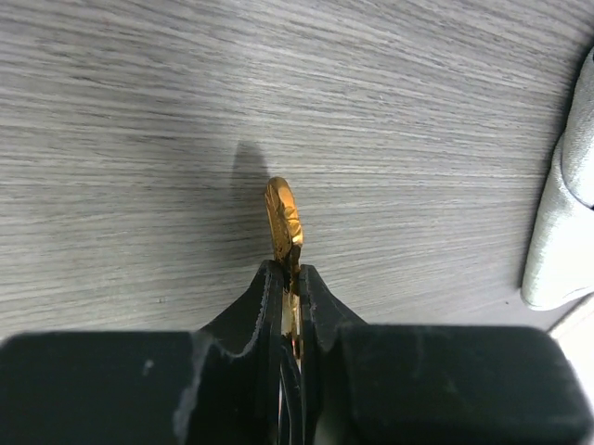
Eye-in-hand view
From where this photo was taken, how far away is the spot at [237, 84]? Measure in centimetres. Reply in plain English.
The camera is separated from the spot at [237, 84] by 10.3 centimetres.

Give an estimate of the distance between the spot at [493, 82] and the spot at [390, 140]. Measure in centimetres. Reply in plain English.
As the crow flies, the spot at [493, 82] to the spot at [390, 140] is 5.1 centimetres.

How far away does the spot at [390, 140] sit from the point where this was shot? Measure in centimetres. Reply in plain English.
The spot at [390, 140] appears at a camera distance of 14.3 centimetres.

